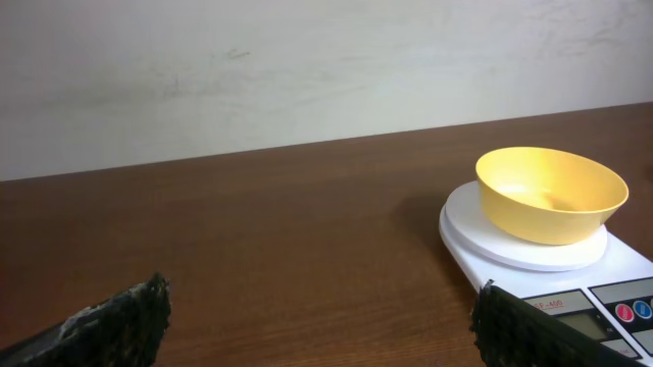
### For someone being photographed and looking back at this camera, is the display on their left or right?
left

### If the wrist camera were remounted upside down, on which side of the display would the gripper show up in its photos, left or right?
right

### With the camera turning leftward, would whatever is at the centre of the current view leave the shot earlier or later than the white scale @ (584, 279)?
later

